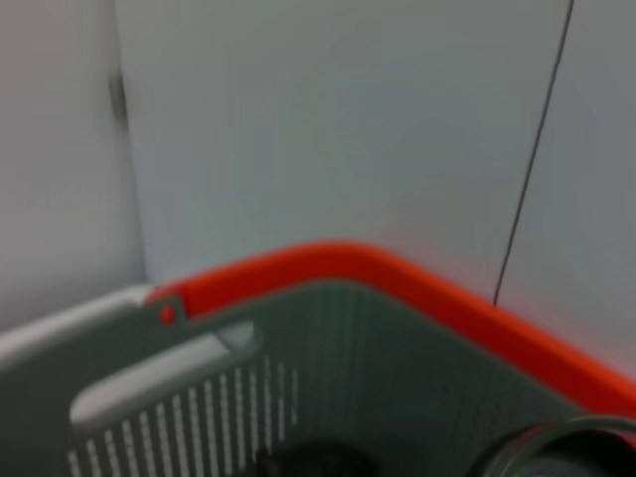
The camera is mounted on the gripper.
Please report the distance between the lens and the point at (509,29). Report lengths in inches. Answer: 11
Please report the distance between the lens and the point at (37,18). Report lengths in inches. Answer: 20
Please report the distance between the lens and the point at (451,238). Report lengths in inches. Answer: 13
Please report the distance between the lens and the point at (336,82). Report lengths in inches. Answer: 15
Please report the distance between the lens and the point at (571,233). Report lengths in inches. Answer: 11
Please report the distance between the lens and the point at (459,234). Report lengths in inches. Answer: 13
